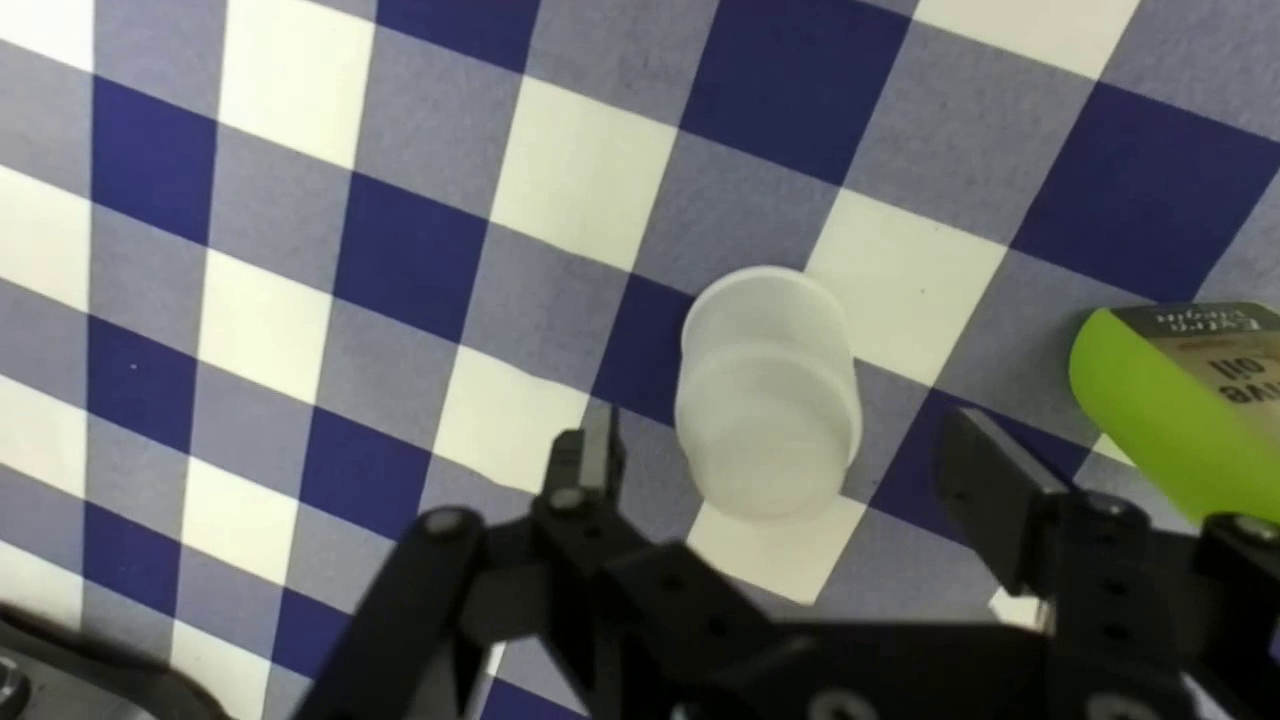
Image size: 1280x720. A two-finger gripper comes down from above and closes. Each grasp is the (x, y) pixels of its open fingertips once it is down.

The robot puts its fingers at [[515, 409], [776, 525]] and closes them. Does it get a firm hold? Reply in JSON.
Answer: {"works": false, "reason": "slips"}

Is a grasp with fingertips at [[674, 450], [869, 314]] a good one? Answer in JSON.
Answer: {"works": true}

